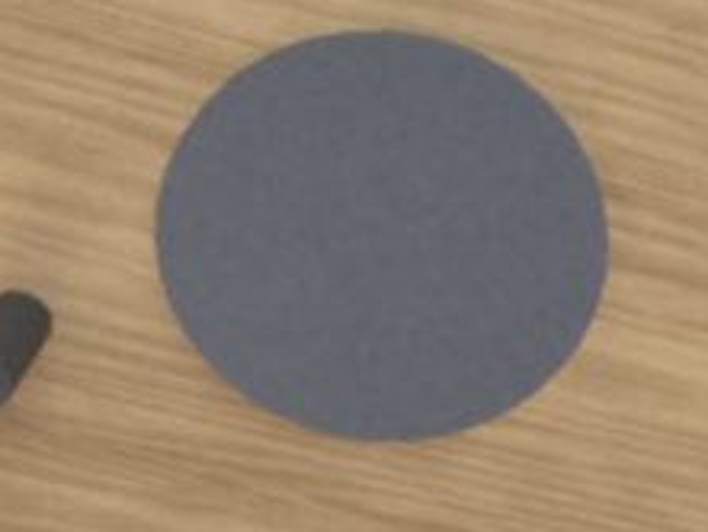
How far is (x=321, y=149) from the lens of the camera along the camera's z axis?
0.241 metres

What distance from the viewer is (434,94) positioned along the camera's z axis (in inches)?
9.17

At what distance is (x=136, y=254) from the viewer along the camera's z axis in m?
0.262

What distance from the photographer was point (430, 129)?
0.237 meters

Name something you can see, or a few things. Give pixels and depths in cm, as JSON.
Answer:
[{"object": "coaster", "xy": [382, 235], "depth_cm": 24.9}]

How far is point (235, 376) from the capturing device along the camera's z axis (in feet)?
0.890
